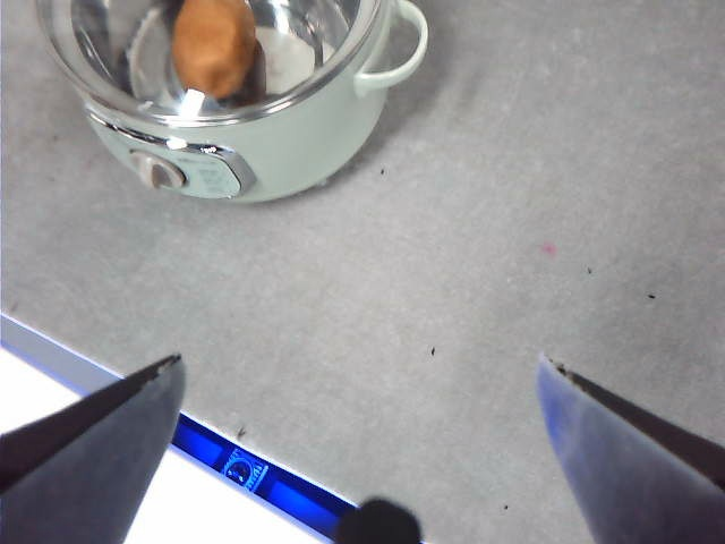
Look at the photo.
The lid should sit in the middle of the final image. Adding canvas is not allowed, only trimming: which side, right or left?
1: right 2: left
1
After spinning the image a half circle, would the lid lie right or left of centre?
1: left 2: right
2
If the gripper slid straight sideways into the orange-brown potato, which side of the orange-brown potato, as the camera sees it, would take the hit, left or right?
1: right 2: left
1
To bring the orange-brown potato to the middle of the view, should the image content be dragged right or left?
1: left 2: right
2
